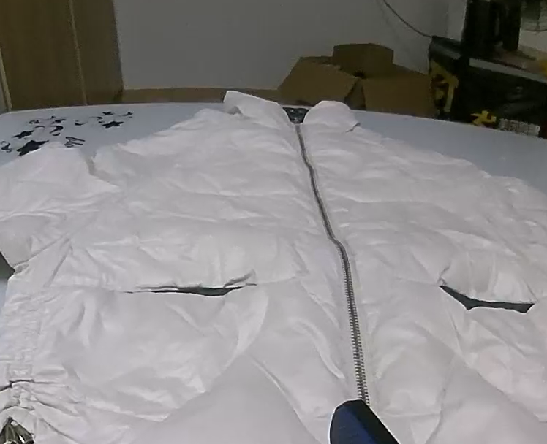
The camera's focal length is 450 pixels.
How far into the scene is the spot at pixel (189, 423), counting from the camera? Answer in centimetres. Approx. 26.0 centimetres
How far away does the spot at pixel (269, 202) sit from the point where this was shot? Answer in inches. Approx. 21.1 inches
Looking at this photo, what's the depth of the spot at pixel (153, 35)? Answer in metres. Approx. 1.939 metres
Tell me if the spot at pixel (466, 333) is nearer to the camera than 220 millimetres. No
